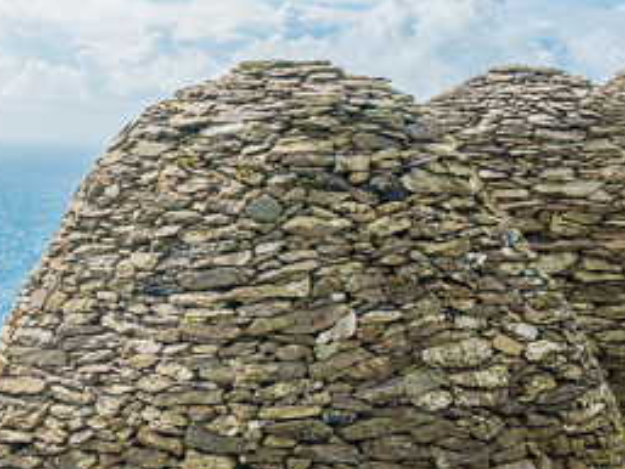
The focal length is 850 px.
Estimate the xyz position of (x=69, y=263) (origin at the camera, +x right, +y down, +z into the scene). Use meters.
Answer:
(-2.90, 0.34, 9.81)

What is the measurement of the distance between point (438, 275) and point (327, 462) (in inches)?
93.3

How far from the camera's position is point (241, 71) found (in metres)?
10.8

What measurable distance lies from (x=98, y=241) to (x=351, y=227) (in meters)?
2.92

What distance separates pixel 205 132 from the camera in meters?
10.1

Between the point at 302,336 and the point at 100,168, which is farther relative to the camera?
the point at 100,168

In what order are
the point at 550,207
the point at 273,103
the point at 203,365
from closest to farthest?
1. the point at 203,365
2. the point at 273,103
3. the point at 550,207

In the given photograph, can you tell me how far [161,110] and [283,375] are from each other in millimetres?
3935

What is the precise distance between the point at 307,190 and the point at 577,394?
12.1 ft

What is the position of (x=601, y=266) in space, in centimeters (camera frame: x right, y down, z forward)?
(429, 55, 1423)

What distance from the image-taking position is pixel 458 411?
8908mm

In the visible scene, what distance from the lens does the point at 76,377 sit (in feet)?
29.4

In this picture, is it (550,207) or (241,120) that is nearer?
(241,120)

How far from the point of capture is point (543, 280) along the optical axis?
1040cm

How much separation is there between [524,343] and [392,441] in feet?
6.49

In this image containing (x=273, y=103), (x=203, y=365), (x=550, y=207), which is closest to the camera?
(x=203, y=365)

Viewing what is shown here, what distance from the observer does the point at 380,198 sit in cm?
965

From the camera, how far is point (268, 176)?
9.55 metres

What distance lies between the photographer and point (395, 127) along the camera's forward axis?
1020 centimetres

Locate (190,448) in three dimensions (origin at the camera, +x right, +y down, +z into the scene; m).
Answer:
(-1.24, 2.18, 8.46)

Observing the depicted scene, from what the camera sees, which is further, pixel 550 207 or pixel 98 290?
pixel 550 207

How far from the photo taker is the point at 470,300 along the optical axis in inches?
375

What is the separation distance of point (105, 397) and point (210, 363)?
3.97 feet
